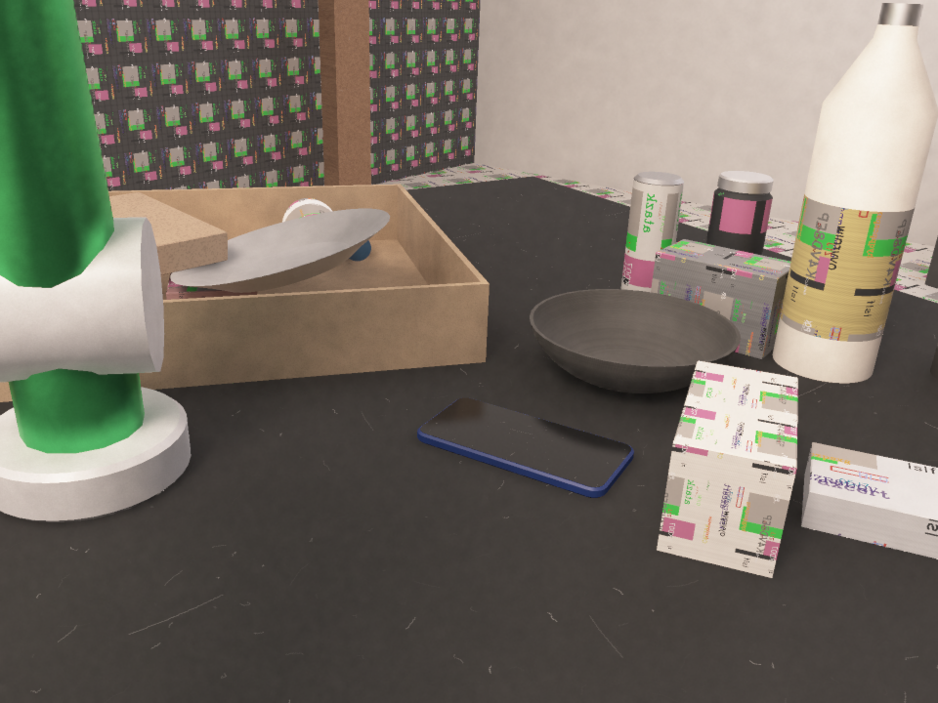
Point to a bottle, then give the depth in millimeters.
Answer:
(858, 206), 677 millimeters

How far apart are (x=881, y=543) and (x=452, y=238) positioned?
0.718 meters

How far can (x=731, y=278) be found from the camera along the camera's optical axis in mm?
771

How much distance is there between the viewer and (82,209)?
459mm

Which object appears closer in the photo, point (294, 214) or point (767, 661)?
point (767, 661)

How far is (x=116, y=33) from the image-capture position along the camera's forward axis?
2.931 m

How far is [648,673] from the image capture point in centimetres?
41.3

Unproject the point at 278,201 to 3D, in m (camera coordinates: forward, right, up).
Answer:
(1.034, -0.237, 0.187)

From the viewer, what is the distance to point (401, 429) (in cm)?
63.2

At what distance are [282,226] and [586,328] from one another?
0.355 m

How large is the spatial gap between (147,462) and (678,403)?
1.355 feet

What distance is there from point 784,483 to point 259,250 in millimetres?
605

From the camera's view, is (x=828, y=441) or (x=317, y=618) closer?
(x=317, y=618)

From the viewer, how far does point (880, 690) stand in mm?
408

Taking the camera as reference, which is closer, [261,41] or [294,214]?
[294,214]

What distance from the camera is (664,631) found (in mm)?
441

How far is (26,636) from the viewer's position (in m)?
0.421

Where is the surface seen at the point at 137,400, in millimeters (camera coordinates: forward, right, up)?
(543, -218, -32)
